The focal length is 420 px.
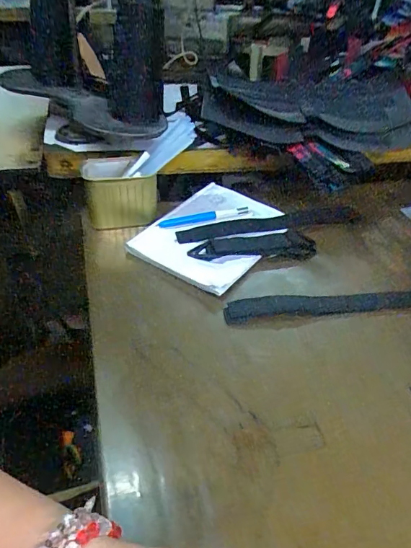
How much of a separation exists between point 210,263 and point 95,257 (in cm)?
17.8

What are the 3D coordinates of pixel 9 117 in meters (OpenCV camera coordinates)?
(-0.324, -0.257, 0.687)

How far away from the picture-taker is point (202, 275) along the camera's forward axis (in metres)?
0.504

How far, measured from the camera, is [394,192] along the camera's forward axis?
62.7cm

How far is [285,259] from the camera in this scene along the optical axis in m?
0.534

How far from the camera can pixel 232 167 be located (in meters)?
0.664

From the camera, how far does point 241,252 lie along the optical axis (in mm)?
538

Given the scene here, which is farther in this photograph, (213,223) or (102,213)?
(102,213)

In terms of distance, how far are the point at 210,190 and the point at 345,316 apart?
0.890 ft

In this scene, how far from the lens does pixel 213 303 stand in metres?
0.480

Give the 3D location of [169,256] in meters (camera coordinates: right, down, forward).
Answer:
(-0.046, -0.023, 0.540)

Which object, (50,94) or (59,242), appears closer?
(50,94)

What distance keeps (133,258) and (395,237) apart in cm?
33.8

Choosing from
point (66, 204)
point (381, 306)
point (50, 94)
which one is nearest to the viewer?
point (381, 306)

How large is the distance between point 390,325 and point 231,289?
18.2cm

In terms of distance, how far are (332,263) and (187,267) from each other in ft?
0.602

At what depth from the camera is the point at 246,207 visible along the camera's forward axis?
0.591m

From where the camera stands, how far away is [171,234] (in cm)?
56.3

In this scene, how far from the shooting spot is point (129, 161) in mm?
527

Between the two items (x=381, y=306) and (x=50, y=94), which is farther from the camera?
(x=50, y=94)

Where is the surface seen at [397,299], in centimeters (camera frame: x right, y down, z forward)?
(22.8, 3.0, 49.5)

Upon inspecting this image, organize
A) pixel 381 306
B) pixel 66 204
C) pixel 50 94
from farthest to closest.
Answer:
pixel 66 204 → pixel 50 94 → pixel 381 306

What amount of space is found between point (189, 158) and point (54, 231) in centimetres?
23.7
